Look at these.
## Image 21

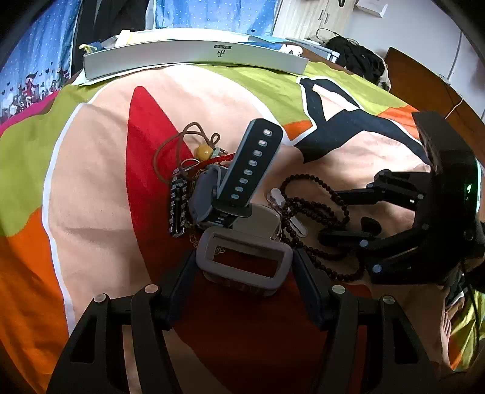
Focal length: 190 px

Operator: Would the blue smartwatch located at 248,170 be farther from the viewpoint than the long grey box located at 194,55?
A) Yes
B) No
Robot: B) No
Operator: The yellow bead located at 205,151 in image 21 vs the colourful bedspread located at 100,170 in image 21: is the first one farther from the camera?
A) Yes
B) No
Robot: A) Yes
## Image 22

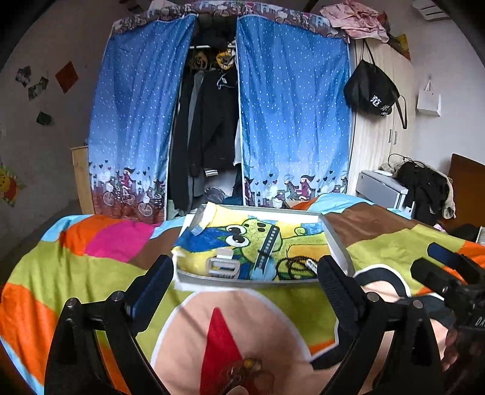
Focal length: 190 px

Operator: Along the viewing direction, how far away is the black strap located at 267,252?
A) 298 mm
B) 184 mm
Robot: A) 298 mm
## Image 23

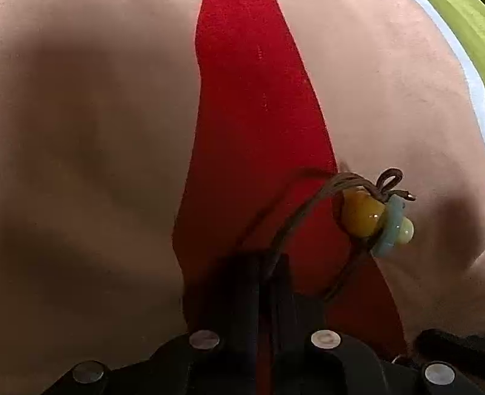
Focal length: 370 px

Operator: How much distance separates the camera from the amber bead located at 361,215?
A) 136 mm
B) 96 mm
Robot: A) 136 mm
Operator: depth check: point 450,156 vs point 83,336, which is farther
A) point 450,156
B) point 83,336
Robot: A) point 450,156
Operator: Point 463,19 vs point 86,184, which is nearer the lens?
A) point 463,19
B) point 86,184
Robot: B) point 86,184
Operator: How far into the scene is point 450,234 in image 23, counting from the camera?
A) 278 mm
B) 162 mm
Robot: B) 162 mm
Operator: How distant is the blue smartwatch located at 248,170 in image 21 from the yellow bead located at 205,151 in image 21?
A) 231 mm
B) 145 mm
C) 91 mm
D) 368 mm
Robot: C) 91 mm
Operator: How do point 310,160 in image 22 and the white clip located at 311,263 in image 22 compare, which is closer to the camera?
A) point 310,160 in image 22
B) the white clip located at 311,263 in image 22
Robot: B) the white clip located at 311,263 in image 22
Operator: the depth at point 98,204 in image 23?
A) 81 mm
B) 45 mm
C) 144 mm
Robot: A) 81 mm
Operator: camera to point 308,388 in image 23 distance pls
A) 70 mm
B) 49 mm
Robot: A) 70 mm
